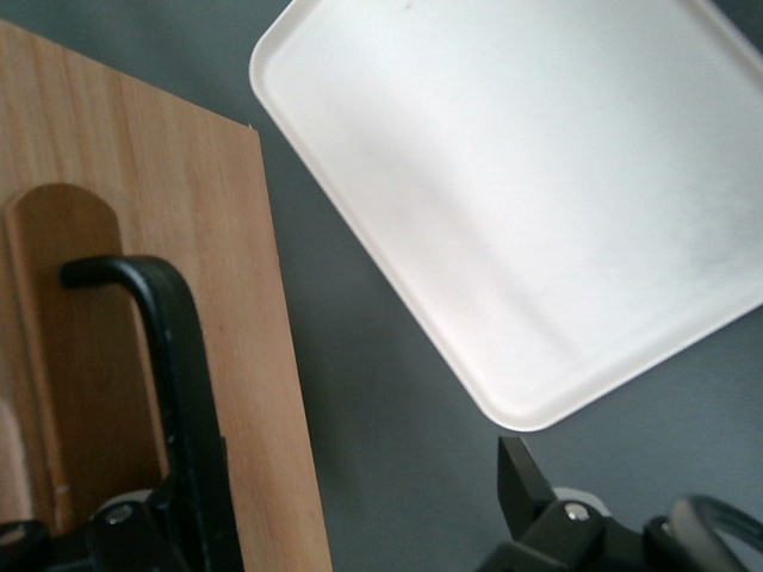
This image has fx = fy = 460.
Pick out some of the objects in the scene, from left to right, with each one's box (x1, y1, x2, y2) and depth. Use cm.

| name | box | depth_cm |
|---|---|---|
| wooden board | [0, 23, 330, 572] | 18.9 |
| brown wooden piece | [5, 185, 161, 533] | 13.1 |
| white plastic tray | [250, 0, 763, 430] | 32.1 |

